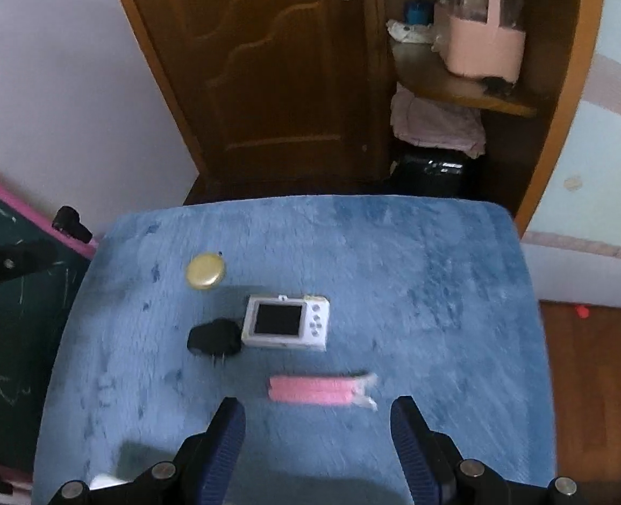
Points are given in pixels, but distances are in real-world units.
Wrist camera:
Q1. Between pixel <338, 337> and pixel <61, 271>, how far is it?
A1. That's roughly 58 centimetres.

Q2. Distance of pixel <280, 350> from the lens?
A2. Looks like 34 centimetres.

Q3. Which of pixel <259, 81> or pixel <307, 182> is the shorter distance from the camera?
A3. Pretty sure it's pixel <259, 81>.

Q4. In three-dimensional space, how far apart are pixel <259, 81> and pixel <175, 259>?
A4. About 100 centimetres, straight-line.

